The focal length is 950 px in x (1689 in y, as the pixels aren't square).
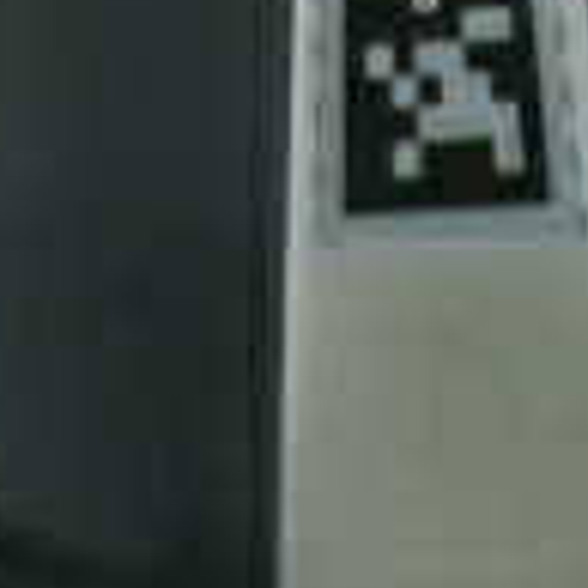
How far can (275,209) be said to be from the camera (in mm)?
356

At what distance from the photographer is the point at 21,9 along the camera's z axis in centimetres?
32.1

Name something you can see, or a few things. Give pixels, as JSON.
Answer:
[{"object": "leg", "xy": [457, 300]}]

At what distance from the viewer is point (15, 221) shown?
36.7cm

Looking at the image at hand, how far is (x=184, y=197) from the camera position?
0.355 metres

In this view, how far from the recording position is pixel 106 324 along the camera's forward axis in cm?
39.0

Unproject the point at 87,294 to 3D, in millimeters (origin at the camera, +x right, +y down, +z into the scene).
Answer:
(-79, 0, 383)

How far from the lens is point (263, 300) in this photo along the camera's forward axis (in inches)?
14.92

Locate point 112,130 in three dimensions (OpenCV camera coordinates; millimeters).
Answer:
(-63, -32, 343)

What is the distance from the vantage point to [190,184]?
1.155ft

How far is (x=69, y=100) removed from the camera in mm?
338

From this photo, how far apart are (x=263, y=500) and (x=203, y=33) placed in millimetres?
159
